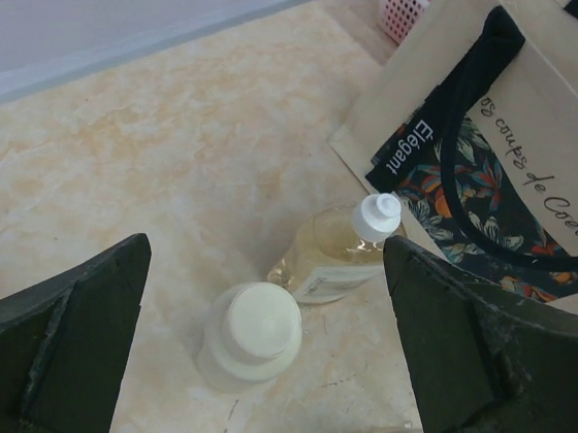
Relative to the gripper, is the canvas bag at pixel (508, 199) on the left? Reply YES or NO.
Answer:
NO
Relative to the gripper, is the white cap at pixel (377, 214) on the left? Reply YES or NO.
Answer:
NO
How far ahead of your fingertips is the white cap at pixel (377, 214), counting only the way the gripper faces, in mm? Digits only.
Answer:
84
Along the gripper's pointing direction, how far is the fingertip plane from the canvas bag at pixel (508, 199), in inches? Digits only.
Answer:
6.2
